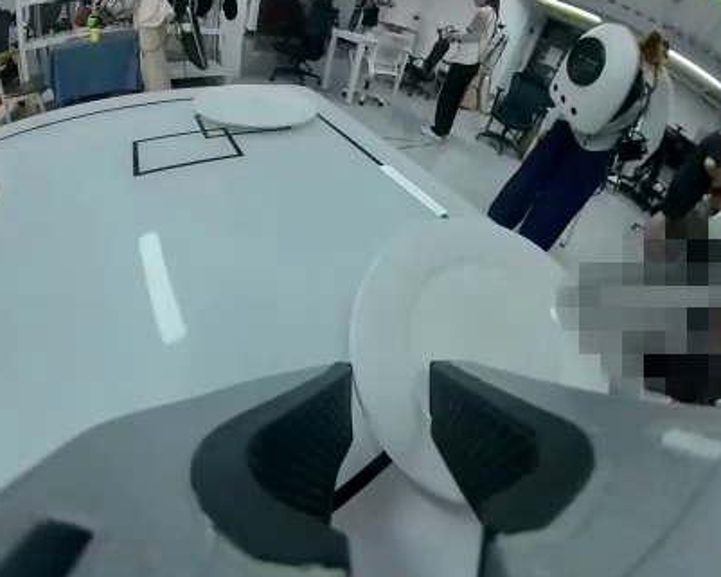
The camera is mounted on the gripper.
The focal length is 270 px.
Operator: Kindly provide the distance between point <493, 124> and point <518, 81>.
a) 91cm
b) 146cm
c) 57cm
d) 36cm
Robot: a)
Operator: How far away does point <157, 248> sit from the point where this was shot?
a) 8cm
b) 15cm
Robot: b)
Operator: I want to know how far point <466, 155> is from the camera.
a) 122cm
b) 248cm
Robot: b)
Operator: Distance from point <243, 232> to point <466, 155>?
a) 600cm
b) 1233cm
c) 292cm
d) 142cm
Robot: c)
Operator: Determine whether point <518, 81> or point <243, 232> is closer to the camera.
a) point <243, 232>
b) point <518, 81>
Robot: a)
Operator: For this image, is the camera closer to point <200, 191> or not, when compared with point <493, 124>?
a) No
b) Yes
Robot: b)
